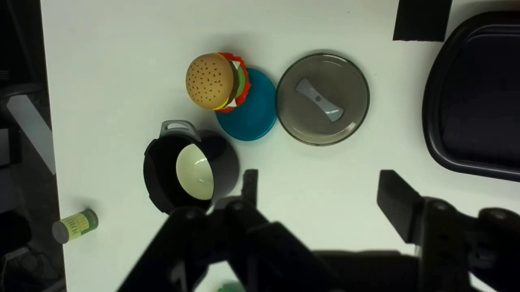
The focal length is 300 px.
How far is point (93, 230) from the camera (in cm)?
60.4
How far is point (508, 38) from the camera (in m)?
0.29
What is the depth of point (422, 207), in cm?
12.3
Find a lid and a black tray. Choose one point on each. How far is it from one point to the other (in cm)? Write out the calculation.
Lid: pixel (323, 99), depth: about 37.5 cm
Black tray: pixel (483, 101), depth: about 31.1 cm
Gap across the image: about 15.4 cm
Depth gap = 37.5 - 31.1 = 6.4 cm
Total distance = sqrt(gap across the image^2 + depth gap^2) = sqrt(15.4^2 + 6.4^2) = 16.7 cm
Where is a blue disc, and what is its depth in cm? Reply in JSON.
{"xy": [252, 119], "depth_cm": 41.6}
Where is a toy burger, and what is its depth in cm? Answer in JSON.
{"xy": [213, 83], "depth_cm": 36.3}
